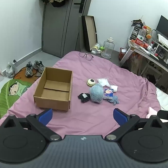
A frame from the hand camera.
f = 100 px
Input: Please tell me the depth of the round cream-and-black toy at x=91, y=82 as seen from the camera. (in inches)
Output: Depth: 23.5 in.
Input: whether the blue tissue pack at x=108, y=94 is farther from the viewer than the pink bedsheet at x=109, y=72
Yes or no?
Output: no
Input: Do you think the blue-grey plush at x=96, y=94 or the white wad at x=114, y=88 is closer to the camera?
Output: That would be the blue-grey plush.
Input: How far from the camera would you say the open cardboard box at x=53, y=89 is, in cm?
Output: Somewhere near 51.7 cm.
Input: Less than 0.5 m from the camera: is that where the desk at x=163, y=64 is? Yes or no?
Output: no
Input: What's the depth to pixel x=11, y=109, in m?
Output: About 0.367 m.
